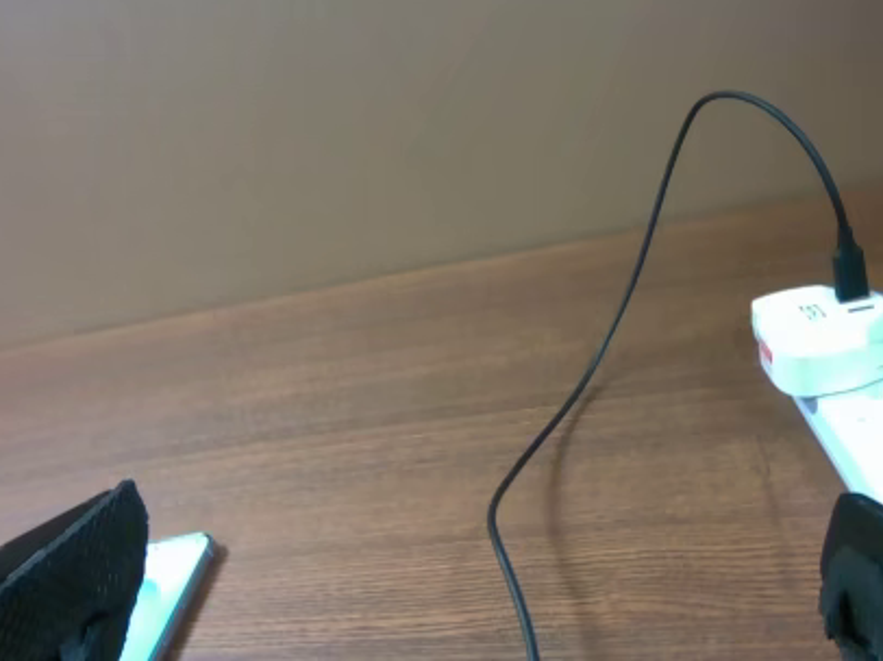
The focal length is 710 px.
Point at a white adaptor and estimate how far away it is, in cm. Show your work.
Pixel: (836, 344)
Endpoints: (828, 288), (847, 389)
Apparent size = √((847 - 828)² + (389 - 288)²) = 103 px
True size ≈ 5.0 cm
Depth = focal length × true size / apparent size = 710 × 5.0 / 103 = 34.5 cm
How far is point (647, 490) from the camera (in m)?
0.342
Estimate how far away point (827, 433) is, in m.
0.328
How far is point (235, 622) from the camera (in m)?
0.333
